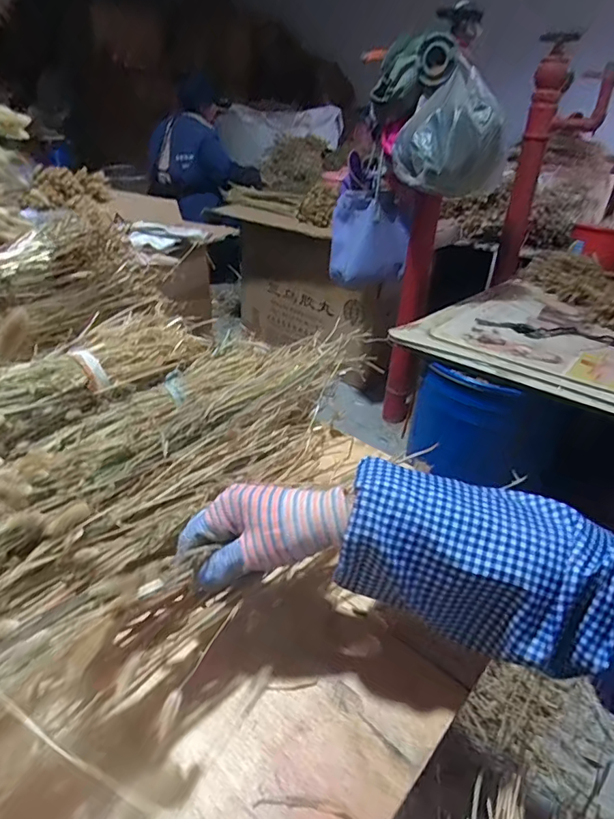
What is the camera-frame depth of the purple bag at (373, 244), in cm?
159.8
